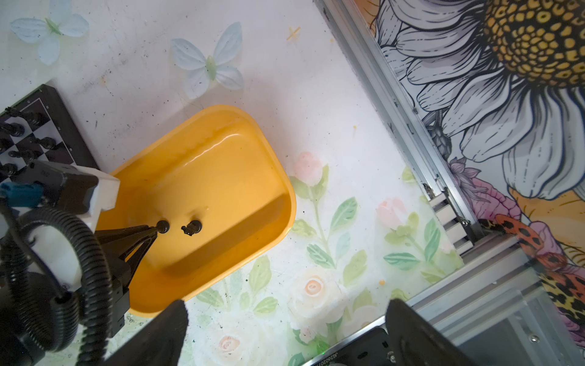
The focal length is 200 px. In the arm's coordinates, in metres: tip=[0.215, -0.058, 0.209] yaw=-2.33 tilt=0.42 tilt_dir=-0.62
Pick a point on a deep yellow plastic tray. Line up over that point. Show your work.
Deep yellow plastic tray: at (210, 174)
Spot straight below the gripper: (293, 223)
Offset right in the image: about -0.119 m
Offset up in the image: about 0.066 m
Image right, in the arm's axes = (cos(yaw), sin(yaw)) = (cos(-2.33), sin(-2.33)) = (-0.688, -0.725)
Image up, in the arm's axes = (-sin(yaw), cos(yaw)) = (0.725, -0.688)
Move = offset right * image right + offset up * image up = -0.119 * (-0.688, -0.725) + 0.066 * (0.725, -0.688) = (0.130, 0.041) m
Target = tip + move = (0.215, -0.058) + (0.130, 0.041) = (0.345, -0.017) m
Length of the move = sqrt(0.130^2 + 0.041^2) = 0.136 m
Lined up to begin with (within 0.02 m)? 0.136 >= 0.02, so no
